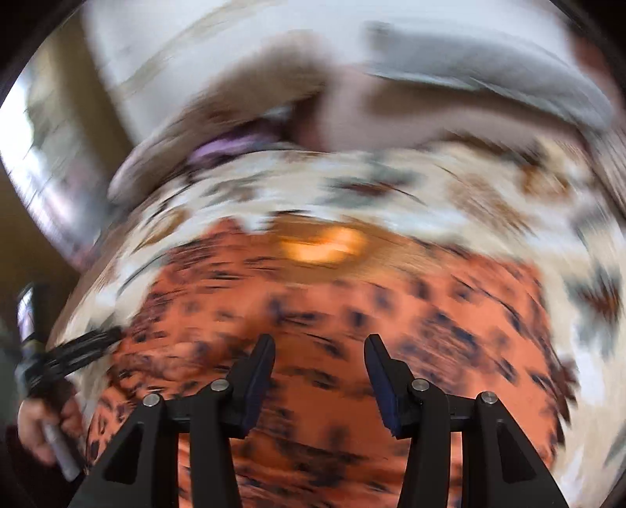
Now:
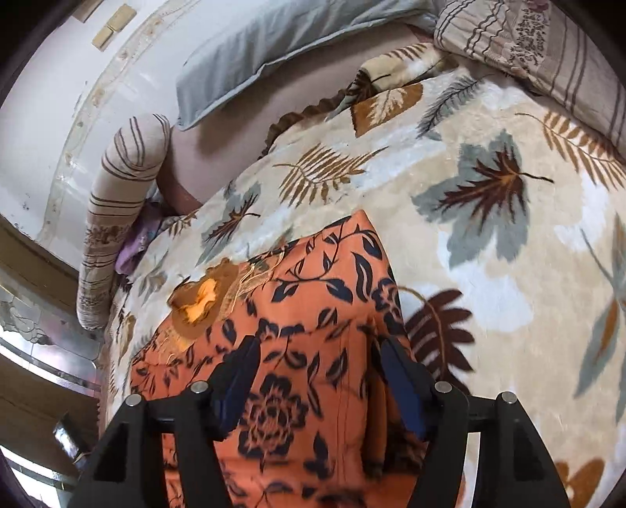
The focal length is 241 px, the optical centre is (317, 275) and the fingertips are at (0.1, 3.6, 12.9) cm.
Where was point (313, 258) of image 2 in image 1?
[492, 278]
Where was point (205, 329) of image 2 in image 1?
[330, 280]
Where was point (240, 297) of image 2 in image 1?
[399, 270]
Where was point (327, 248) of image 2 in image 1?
[506, 277]
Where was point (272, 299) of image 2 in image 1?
[450, 294]
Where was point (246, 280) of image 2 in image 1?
[405, 255]
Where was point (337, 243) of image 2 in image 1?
[517, 278]
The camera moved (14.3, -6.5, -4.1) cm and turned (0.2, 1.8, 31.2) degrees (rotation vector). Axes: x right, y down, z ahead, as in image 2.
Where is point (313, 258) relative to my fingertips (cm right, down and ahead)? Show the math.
Same point in image 1: (492, 278)
Lens distortion: too large to triangulate
Estimated depth ≈ 22.8 cm
Right of the camera = (x − centre x) × depth / focal length = (313 − 317) × 22.8 / 241 = -0.4 cm
Down from the camera = (y − centre y) × depth / focal length = (258 − 275) × 22.8 / 241 = -1.6 cm
From the fingertips = (right, down, depth) − fingertips = (-0.4, -1.6, 22.8) − (0.1, 3.6, 12.9) = (-0.5, -5.2, 9.9) cm
Is that point where the fingertips would close? no
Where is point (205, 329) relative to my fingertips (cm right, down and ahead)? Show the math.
Same point in image 1: (330, 280)
Lens distortion: too large to triangulate
Estimated depth ≈ 27.4 cm
Right of the camera ≈ -14.1 cm
Down from the camera ≈ 6.8 cm
From the fingertips = (right, down, depth) − fingertips = (-14.1, 6.8, 27.4) − (0.1, 3.6, 12.9) = (-14.2, 3.2, 14.5) cm
Is that point where the fingertips would close? no
